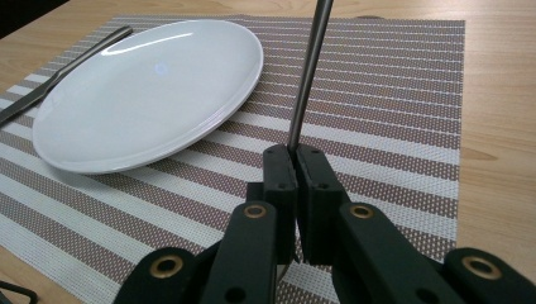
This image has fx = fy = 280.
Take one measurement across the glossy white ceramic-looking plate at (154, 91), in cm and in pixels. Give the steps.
Actual span ≈ 19.2 cm
Edges: (38, 152), (258, 41)
Apparent span = sqrt((258 - 38)^2 + (152 - 41)^2) = 246 px
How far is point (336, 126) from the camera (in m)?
0.185
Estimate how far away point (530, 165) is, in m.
0.143
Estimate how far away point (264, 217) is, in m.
0.069
